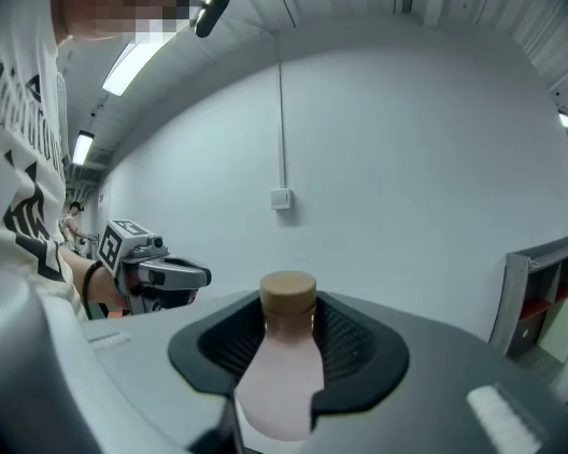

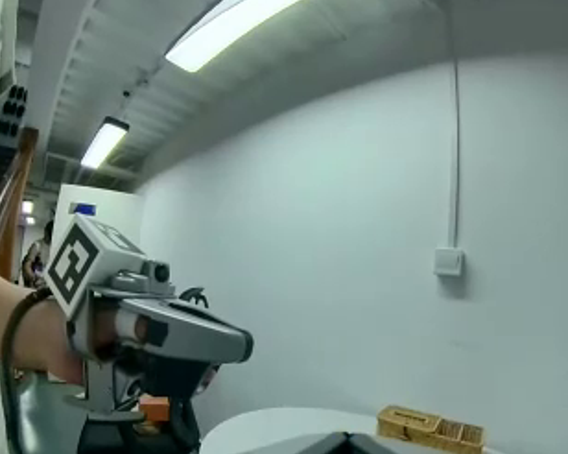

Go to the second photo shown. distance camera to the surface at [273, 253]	1.48 m
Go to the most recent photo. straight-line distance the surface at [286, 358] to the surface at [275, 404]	0.27 m
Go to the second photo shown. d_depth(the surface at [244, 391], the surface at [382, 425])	0.76 m
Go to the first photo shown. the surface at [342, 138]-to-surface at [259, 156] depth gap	0.16 m
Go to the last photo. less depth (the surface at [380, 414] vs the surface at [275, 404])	the surface at [380, 414]
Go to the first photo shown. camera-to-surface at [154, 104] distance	1.35 m
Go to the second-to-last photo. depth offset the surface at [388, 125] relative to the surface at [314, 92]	-0.12 m
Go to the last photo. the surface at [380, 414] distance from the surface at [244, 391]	0.96 m
